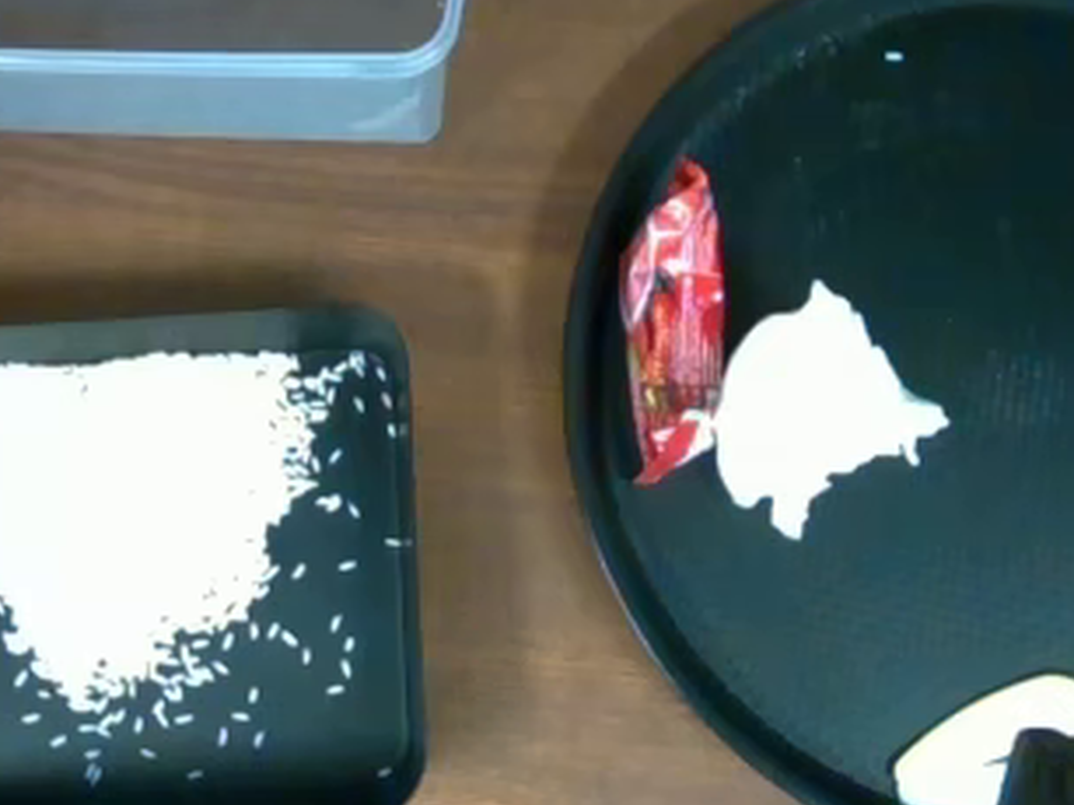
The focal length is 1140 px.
1. Roughly how long would you say the red snack wrapper is? Use m. Tell me briefly.
Estimated 0.100 m.
2. 0.06 m wide hole, the red snack wrapper pass or not
True or false?
True.
3. Estimate the distance from the camera to the red snack wrapper. Use m. Answer in a sentence.
It's roughly 0.421 m from the lens.
